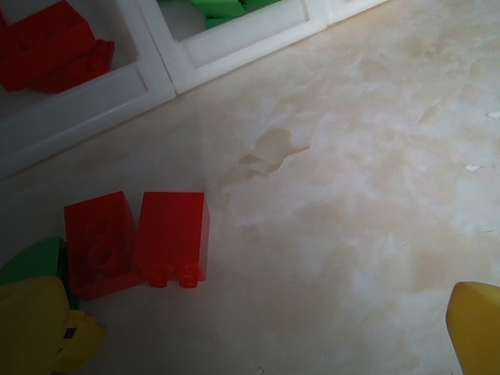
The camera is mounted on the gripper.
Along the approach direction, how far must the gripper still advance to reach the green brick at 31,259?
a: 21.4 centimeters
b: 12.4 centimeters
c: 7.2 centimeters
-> c: 7.2 centimeters
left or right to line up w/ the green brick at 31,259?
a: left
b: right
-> a: left
